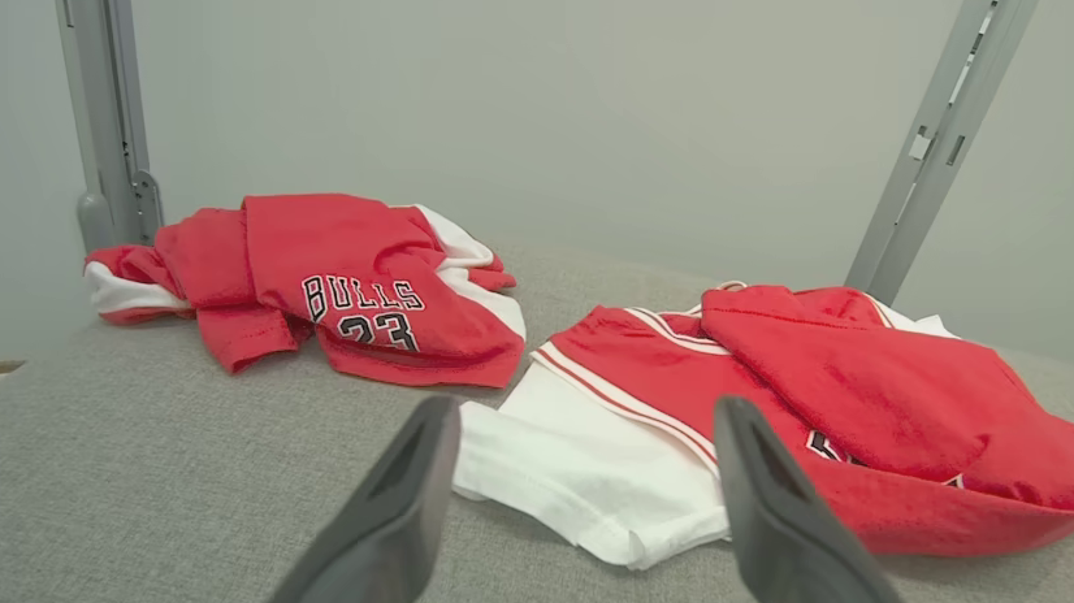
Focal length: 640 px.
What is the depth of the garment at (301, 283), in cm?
35.8
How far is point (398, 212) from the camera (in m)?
0.43
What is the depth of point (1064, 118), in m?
0.71
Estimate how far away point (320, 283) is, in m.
0.32
